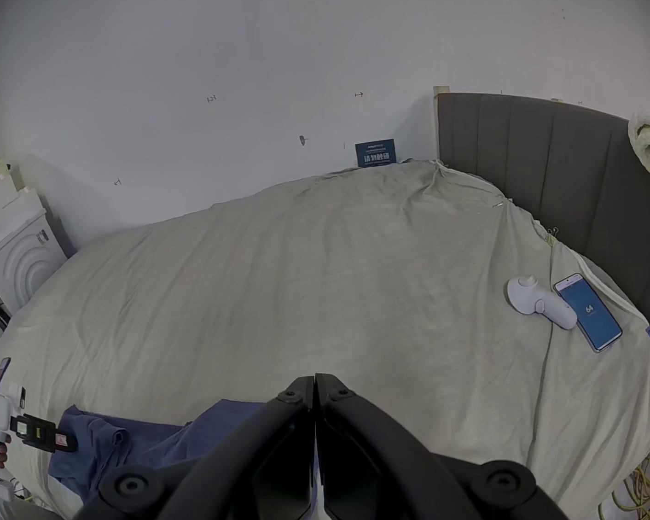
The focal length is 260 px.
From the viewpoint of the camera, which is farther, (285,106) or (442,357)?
(285,106)

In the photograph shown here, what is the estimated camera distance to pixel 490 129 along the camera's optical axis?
600mm

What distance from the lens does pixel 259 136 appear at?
1.027 meters

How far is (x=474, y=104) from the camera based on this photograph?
0.642m

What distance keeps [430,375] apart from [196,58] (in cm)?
130.8

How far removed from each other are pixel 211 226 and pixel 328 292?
1.910ft

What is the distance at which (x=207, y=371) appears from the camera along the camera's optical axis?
36.6 centimetres

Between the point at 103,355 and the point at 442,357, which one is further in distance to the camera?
the point at 103,355

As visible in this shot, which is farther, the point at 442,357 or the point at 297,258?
the point at 297,258

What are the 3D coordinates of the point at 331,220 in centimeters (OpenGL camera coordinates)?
(1.7, 10.7, -70.0)

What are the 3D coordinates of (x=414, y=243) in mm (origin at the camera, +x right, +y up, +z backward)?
(192, 36, -540)

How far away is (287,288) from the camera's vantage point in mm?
500

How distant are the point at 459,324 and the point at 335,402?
0.344 metres

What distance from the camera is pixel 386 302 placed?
42.3 centimetres

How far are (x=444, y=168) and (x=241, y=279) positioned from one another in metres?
0.722

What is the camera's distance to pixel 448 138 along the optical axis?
2.873ft

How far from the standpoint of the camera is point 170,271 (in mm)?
643

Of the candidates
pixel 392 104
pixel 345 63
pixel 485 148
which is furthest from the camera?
pixel 392 104

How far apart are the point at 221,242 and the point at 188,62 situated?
845 mm

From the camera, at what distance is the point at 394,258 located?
51.5 centimetres

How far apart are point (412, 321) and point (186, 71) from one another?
1.240m

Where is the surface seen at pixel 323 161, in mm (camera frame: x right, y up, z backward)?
(-6, 435, -1111)

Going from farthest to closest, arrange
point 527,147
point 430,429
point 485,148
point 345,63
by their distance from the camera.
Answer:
1. point 345,63
2. point 485,148
3. point 527,147
4. point 430,429
